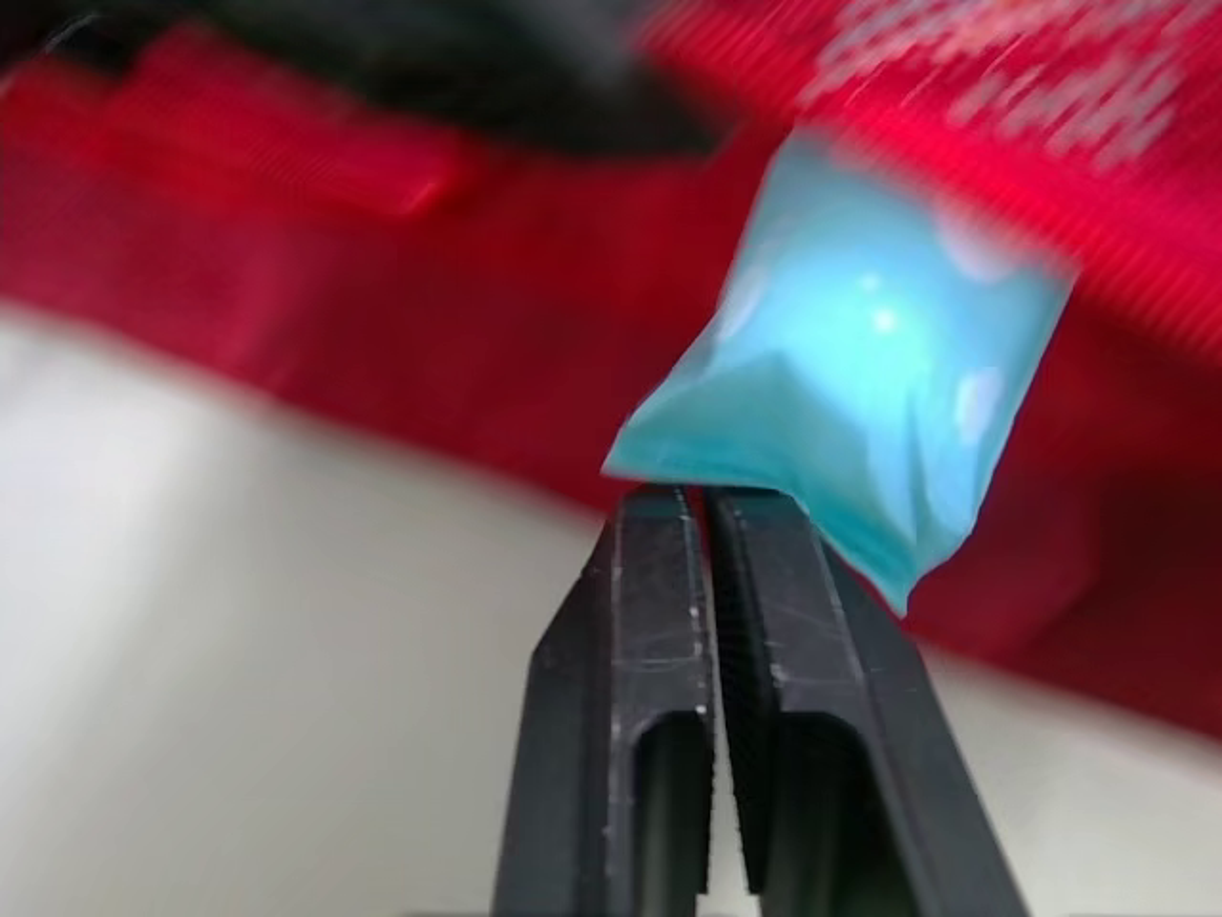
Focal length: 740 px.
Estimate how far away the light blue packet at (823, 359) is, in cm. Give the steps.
Actual span: about 4.1 cm
Opposite edges: (716, 305), (1003, 449)
Span in the image = sqrt((1003 - 716)^2 + (449 - 305)^2) = 321 px
Distance = focal length * actual span / span in the image = 740 * 4.1 / 321 = 9.5 cm
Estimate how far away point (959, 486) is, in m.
0.091
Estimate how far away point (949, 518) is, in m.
0.092
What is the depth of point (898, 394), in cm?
8.8
